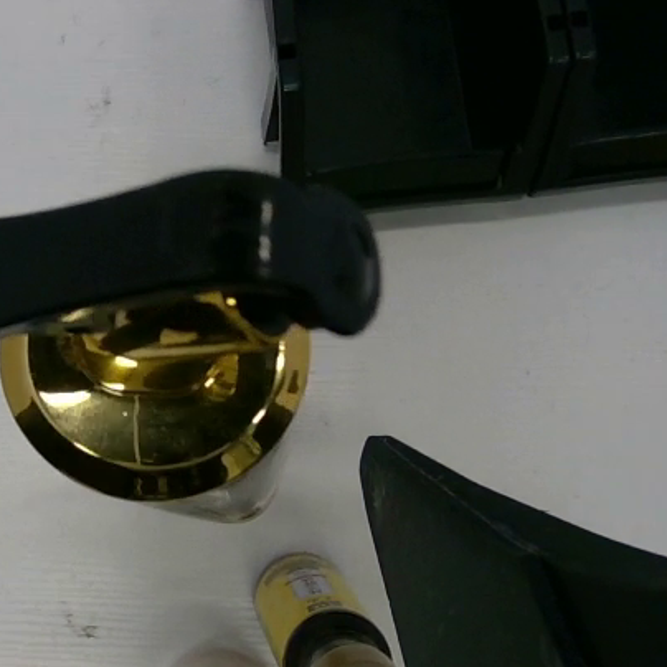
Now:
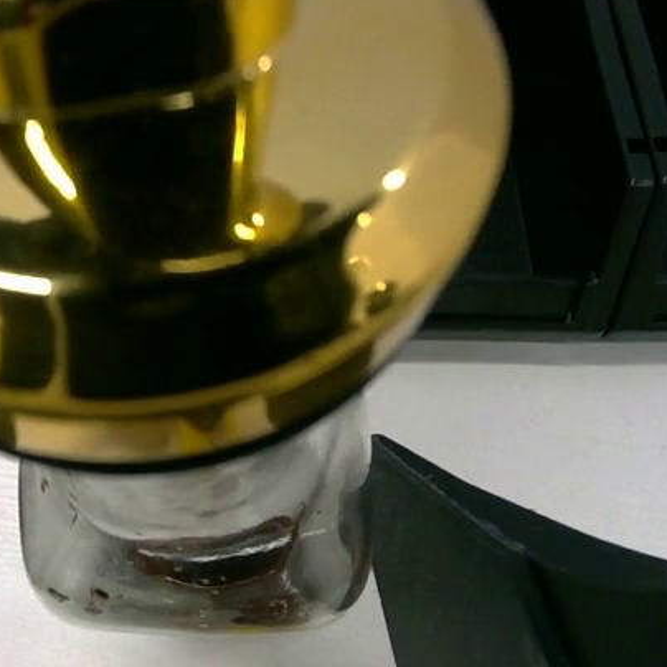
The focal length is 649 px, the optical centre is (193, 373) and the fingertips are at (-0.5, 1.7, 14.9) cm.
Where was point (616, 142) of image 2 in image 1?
[538, 18]
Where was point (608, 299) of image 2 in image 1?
[531, 165]
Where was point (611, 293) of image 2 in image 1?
[534, 159]
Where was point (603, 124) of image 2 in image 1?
[528, 0]
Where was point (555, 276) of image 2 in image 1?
[486, 148]
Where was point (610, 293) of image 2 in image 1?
[532, 159]
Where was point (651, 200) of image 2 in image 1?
[566, 75]
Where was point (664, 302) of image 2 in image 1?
[578, 161]
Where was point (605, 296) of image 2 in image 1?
[528, 162]
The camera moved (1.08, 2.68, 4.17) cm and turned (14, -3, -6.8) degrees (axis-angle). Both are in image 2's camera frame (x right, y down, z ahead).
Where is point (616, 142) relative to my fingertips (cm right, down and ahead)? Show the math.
Same point in image 1: (538, 18)
Lens distortion: small
Corrected for the turn = (538, 18) rotated by (-14, 3, 6.8) degrees = (578, 237)
Parallax in y = 237 - 142 = 95 px
Pixels from centre = 237 - 373 = -136 px
Depth = (focal length × move down - pixels from centre × move ahead) / parallax = (649 × 2.68 - (-136) × 4.17) / 95 = (1739.32 - (-567.12)) / 95 = 2306.44 / 95 = 24.3 cm
Right of the camera ≈ 16.1 cm
Down from the camera ≈ -8.8 cm
Offset = (right, down, depth) - fingertips = (16.1, -8.8, 24.3) - (-0.5, 1.7, 14.9) = (16.6, -10.5, 9.4) cm
Between the fingers? no
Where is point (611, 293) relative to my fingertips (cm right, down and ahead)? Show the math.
Same point in image 1: (534, 159)
Lens distortion: small
Corrected for the turn = (534, 159) rotated by (-14, 3, 6.8) degrees = (577, 363)
Parallax in y = 363 - 293 = 70 px
Pixels from centre = 363 - 373 = -10 px
Depth = (focal length × move down - pixels from centre × move ahead) / parallax = (649 × 2.68 - (-10) × 4.17) / 70 = (1739.32 - (-41.7)) / 70 = 1781.02 / 70 = 25.4 cm
Right of the camera ≈ 16.6 cm
Down from the camera ≈ -3.2 cm
Offset = (right, down, depth) - fingertips = (16.6, -3.2, 25.4) - (-0.5, 1.7, 14.9) = (17.1, -4.9, 10.5) cm
Between the fingers? no
